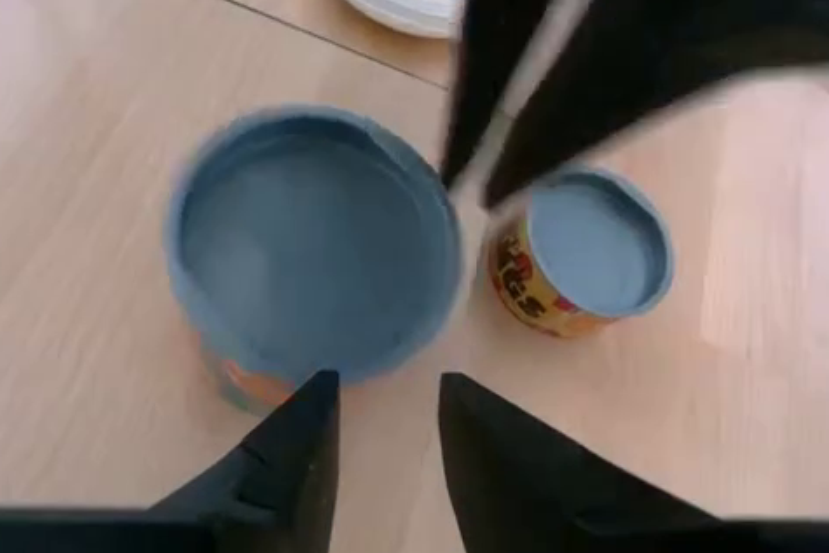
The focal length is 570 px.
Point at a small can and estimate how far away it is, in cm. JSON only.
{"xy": [578, 257], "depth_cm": 22.9}
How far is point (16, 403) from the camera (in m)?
0.150
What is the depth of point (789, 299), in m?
0.282
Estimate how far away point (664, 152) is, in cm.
29.7
